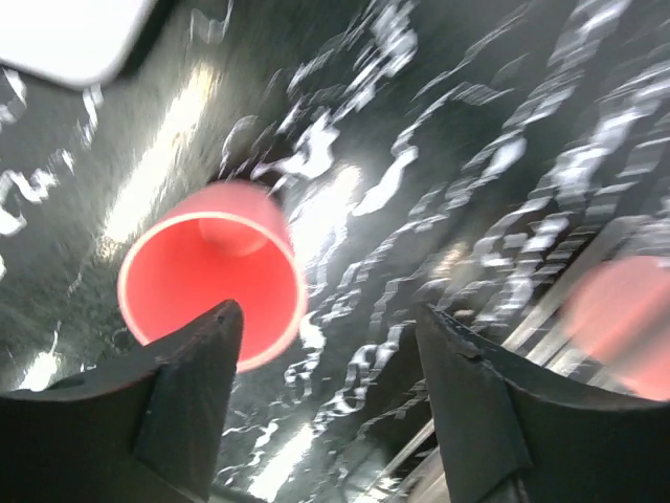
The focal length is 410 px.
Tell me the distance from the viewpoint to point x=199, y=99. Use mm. The camera is 242 millimetres from point x=199, y=99.
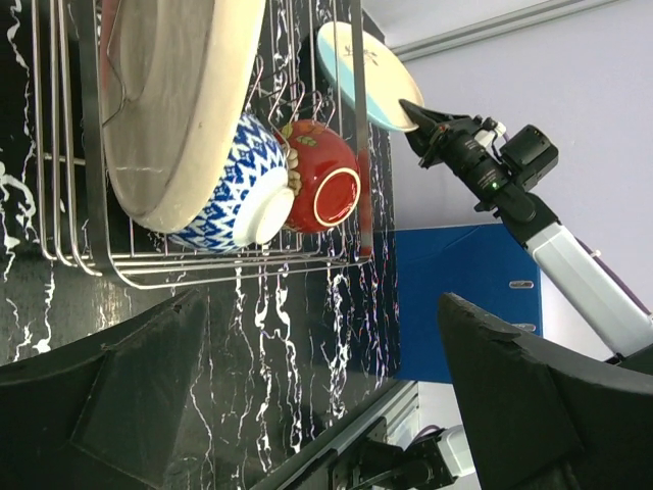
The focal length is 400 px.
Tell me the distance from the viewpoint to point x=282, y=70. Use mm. The camera is 504 millimetres from point x=282, y=70.
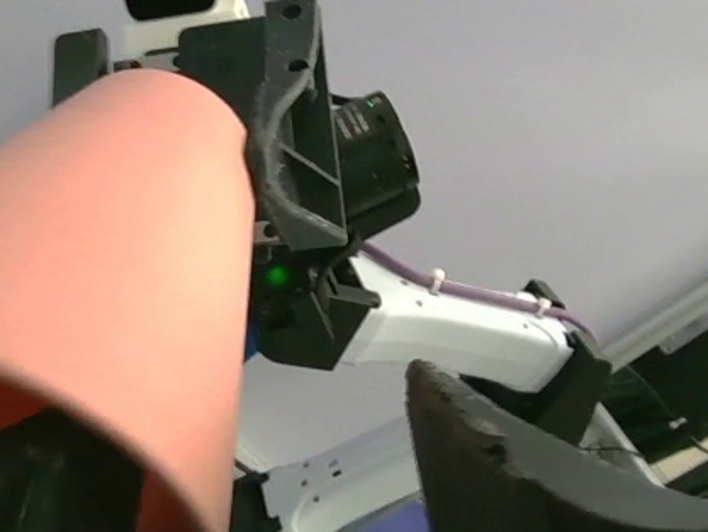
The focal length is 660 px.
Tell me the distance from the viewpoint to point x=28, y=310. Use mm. The camera is 82 millimetres from point x=28, y=310.
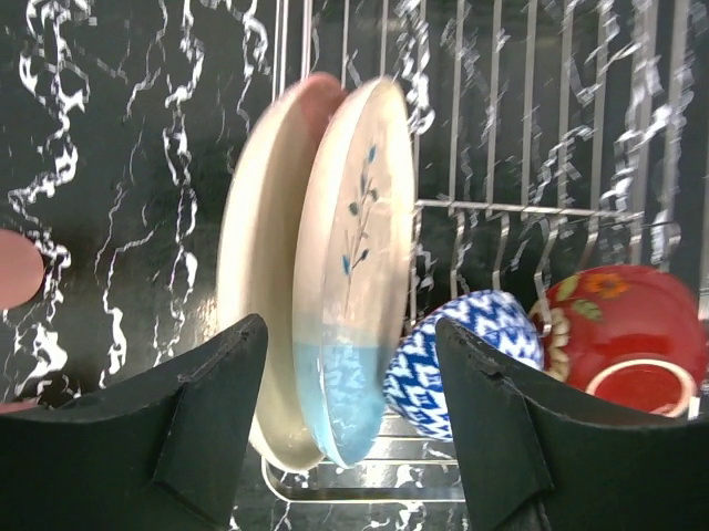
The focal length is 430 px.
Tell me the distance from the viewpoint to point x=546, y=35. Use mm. The camera is 368 millimetres from point x=546, y=35.
